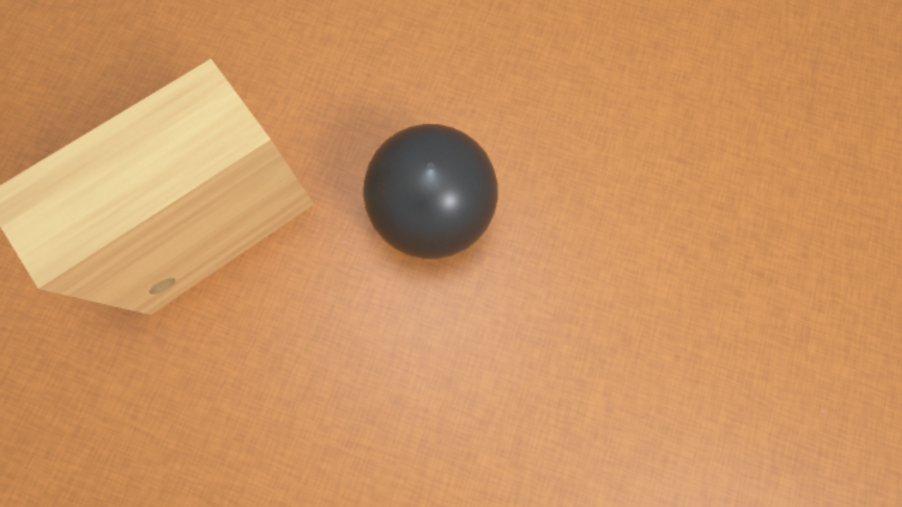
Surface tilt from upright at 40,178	90 deg
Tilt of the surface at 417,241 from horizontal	66 deg
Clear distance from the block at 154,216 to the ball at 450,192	3.2 centimeters
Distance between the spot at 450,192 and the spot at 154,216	11.9 centimeters
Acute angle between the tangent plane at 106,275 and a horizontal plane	90 deg
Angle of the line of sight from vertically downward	13 deg
